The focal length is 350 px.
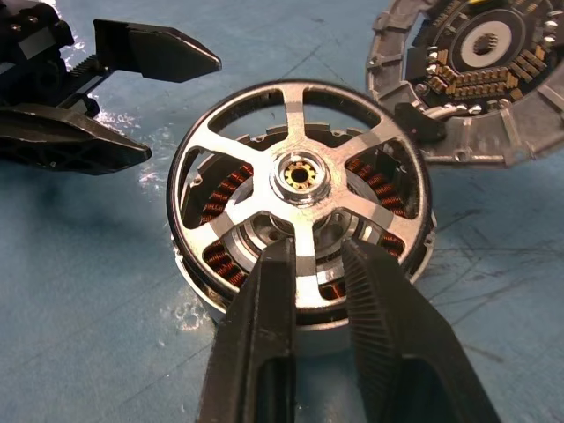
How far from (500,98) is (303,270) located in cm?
9.2

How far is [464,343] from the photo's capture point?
0.123 m

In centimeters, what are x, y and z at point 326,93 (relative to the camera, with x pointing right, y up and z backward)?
(1.9, 4.5, -13.1)

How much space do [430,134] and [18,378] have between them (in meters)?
0.182

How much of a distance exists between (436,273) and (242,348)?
107mm

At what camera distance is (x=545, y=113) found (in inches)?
4.09

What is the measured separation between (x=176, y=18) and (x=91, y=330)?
303 millimetres

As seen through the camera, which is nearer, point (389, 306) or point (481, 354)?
point (389, 306)

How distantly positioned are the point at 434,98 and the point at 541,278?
8.3cm

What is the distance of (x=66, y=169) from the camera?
0.474ft

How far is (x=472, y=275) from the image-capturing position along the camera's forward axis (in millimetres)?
138

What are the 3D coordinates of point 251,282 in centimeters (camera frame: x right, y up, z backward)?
(-0.5, -1.6, -7.6)

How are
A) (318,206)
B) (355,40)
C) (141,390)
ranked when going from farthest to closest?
1. (355,40)
2. (141,390)
3. (318,206)

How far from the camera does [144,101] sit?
0.795ft

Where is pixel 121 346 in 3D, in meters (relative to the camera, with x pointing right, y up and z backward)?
(-0.061, -0.053, -0.136)

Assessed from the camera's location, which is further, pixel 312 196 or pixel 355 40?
pixel 355 40

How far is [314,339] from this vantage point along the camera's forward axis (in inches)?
3.87

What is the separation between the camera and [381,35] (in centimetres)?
14.8

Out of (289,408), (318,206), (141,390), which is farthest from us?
(141,390)

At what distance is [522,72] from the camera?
113 millimetres

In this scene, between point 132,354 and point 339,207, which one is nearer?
point 339,207

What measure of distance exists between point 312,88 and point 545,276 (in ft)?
0.387

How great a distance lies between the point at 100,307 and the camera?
14.7 cm
